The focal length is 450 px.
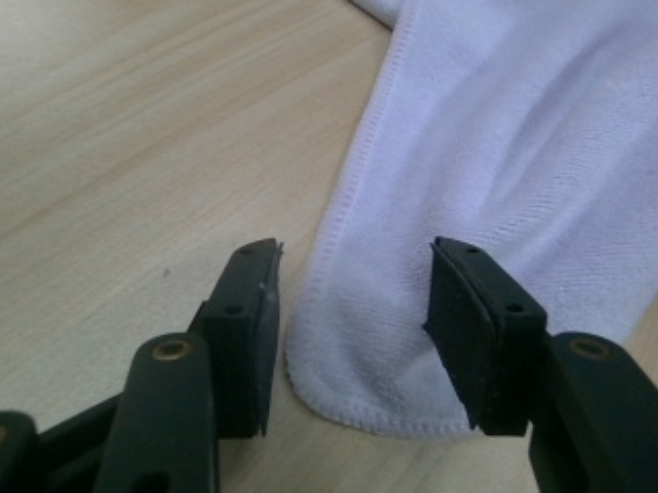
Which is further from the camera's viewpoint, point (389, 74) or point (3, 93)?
point (389, 74)

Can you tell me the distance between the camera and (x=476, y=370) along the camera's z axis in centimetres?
7.9

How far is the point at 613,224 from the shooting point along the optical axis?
0.175 meters

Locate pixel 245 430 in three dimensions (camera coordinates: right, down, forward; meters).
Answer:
(-0.014, 0.030, 0.073)

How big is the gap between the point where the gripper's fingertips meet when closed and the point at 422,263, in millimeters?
27

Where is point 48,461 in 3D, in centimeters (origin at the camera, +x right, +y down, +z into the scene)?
(-3.7, 2.8, 5.6)

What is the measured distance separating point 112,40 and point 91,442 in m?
0.134

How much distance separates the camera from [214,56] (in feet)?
0.521

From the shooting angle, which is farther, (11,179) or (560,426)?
(11,179)

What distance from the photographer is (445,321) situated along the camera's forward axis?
94 millimetres

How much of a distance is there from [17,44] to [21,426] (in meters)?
0.130

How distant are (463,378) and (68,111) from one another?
0.129 metres

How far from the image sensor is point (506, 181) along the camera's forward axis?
0.165m

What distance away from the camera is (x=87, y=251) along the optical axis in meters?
0.113

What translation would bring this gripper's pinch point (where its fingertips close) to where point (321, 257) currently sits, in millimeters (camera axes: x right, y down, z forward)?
(-8, -4, 14)

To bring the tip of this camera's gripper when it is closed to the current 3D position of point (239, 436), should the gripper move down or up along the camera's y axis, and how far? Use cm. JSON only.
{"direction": "down", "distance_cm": 2.4}

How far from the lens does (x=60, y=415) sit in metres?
0.096

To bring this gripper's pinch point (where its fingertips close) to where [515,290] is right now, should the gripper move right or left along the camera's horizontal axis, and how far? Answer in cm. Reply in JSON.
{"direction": "right", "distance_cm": 2.7}

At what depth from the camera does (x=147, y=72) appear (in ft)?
0.475

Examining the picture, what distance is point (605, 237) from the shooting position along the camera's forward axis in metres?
0.172

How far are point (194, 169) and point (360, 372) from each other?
78 mm

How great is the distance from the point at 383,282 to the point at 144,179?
0.075 metres

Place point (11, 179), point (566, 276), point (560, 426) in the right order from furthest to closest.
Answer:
1. point (566, 276)
2. point (11, 179)
3. point (560, 426)

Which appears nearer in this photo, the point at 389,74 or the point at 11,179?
the point at 11,179

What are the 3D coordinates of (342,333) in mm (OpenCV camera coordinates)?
(3, 21, 107)

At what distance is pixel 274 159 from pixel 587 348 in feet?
0.353

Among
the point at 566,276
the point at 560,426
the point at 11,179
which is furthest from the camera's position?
the point at 566,276
